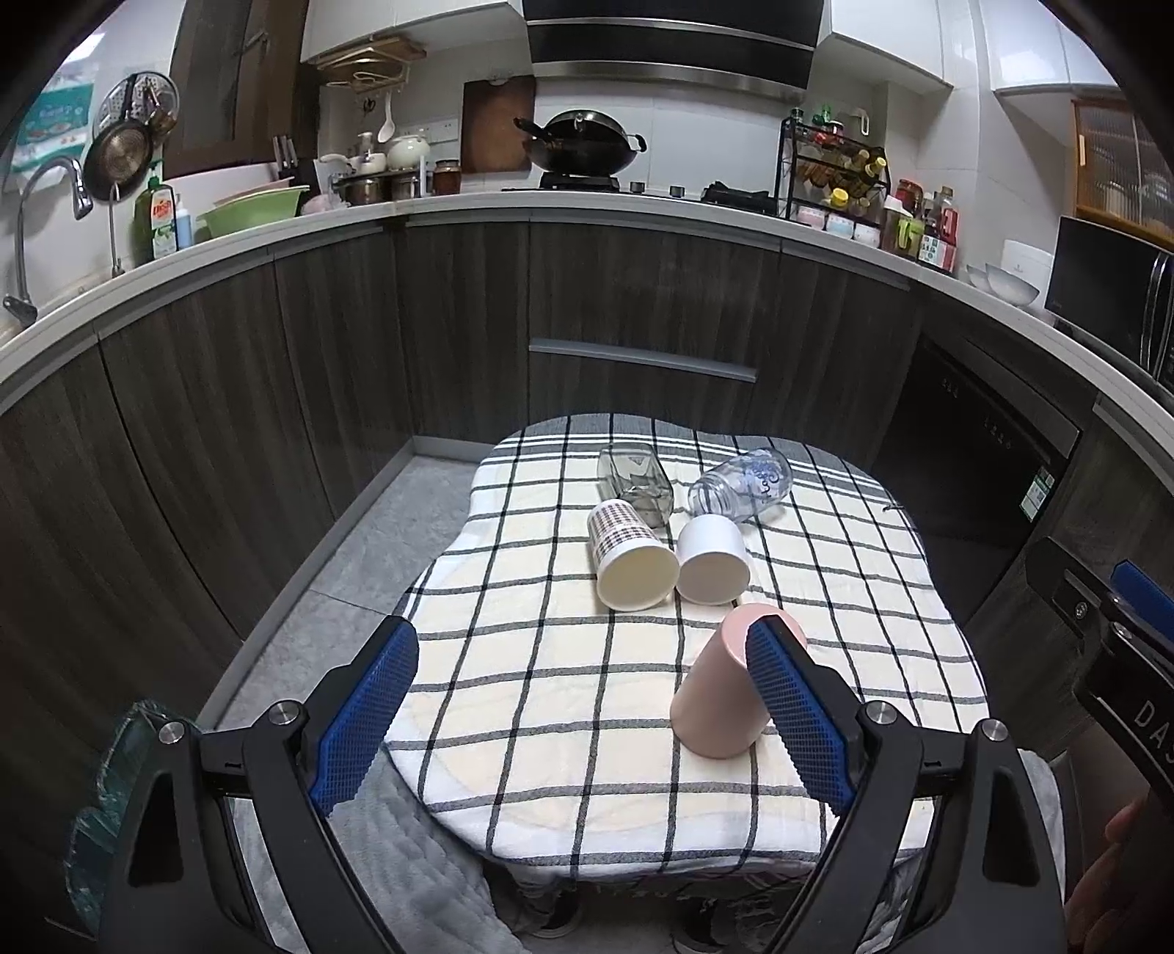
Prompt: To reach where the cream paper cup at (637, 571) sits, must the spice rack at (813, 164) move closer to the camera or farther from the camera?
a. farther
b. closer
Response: b.

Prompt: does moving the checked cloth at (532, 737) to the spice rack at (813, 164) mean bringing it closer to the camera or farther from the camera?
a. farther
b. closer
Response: a.

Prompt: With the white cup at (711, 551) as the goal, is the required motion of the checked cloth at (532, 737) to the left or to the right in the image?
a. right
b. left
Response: a.

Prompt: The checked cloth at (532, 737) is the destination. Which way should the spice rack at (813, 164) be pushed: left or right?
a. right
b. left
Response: b.

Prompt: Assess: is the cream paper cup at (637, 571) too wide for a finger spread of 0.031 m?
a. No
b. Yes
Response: b.

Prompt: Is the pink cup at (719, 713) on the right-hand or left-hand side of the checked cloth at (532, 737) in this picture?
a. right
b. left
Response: a.

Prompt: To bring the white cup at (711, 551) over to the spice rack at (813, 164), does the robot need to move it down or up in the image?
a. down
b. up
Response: b.

